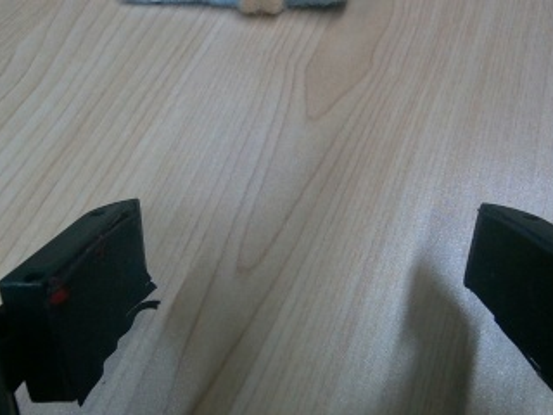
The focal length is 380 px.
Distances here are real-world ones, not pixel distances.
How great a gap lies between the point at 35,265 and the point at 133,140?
3.01 inches

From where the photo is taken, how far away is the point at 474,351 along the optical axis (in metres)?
0.10

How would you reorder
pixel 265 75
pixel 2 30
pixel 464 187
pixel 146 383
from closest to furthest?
pixel 146 383, pixel 464 187, pixel 265 75, pixel 2 30

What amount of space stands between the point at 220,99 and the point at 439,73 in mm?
81

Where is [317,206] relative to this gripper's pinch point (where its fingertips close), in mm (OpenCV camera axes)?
(4, -7, 5)

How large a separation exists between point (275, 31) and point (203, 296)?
4.27 inches

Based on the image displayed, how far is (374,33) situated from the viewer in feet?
0.48

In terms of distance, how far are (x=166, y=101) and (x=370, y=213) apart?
3.33 inches

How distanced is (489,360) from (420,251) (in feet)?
0.11

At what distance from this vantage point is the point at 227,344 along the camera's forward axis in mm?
101

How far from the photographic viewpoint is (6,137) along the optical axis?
136mm

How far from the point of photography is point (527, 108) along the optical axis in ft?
0.43

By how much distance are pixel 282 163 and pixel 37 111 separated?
97 mm

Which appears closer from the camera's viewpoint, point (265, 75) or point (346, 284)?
point (346, 284)

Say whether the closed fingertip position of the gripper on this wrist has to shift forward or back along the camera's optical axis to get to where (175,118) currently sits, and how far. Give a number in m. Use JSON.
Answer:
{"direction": "forward", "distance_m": 0.023}

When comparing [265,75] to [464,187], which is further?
[265,75]

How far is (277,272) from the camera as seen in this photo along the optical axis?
0.358 ft

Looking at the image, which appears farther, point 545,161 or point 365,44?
point 365,44

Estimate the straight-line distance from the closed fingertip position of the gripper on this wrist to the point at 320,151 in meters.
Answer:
0.03

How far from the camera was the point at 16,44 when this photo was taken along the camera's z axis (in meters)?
0.16

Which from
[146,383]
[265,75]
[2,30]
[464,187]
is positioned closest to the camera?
[146,383]

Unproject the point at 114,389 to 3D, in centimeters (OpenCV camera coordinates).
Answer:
(-4.3, 4.8, 9.8)

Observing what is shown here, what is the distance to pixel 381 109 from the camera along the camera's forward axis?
13.2 cm

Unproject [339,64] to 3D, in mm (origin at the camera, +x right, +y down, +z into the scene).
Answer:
(24, -54, 142)

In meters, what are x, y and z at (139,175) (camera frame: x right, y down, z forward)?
(-0.047, -0.011, 0.126)

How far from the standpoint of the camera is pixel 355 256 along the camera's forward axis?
0.361 ft

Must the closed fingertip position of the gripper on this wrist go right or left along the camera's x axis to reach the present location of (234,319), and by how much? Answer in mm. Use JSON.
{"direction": "left", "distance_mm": 20}
